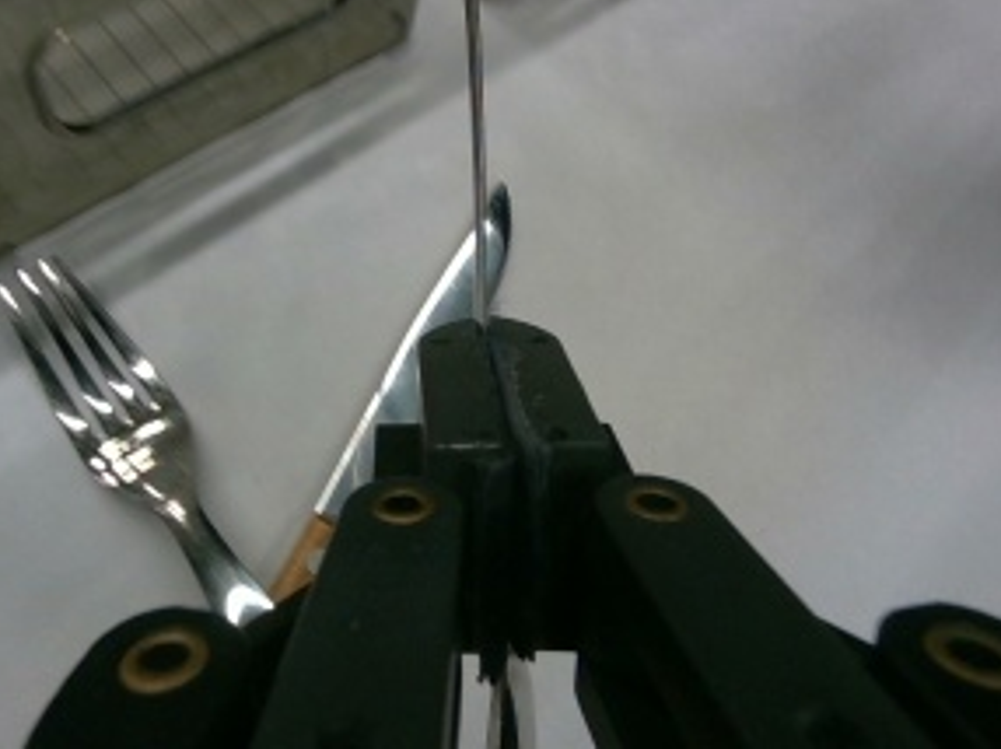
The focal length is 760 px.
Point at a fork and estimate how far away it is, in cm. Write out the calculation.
Position in the image: (106, 418)
Edges: (92, 474), (181, 407)
Size in the image = sqrt((181 - 92)**2 + (474 - 407)**2) = 111 px
Physical size ~ 2.4 cm
Distance = focal length * physical size / size in the image = 760 * 2.4 / 111 = 16.4 cm
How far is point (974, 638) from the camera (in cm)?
5.6
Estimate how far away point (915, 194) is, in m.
0.252
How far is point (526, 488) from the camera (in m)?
0.078
